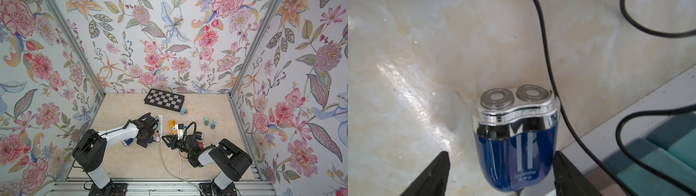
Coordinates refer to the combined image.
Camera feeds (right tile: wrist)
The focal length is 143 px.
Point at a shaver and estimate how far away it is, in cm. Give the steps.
Position in the image: (515, 139)
Endpoints: (475, 143), (556, 133)
Apparent size = sqrt((556 - 475)**2 + (143 - 133)**2) = 82 px
Actual size ~ 4.8 cm
Depth = focal length * actual size / apparent size = 143 * 4.8 / 82 = 8.4 cm
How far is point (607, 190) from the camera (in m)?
0.099
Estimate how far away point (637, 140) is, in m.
0.114
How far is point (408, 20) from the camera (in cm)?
8.0
